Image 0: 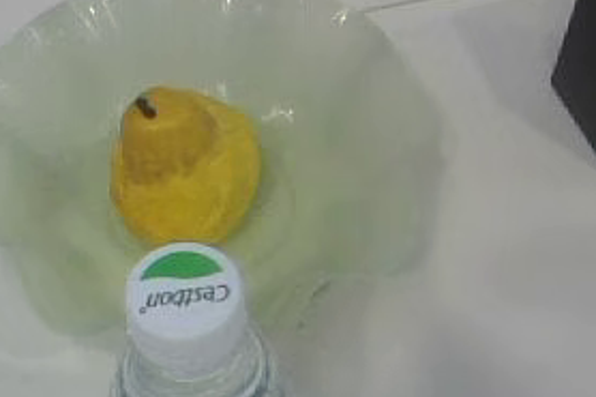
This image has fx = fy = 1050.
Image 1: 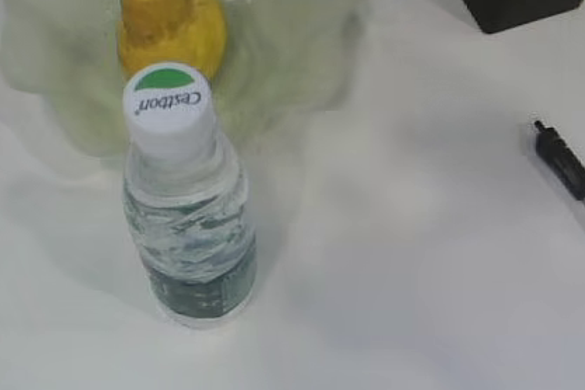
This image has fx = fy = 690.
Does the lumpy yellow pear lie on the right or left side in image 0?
left
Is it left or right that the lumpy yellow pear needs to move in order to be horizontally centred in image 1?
right
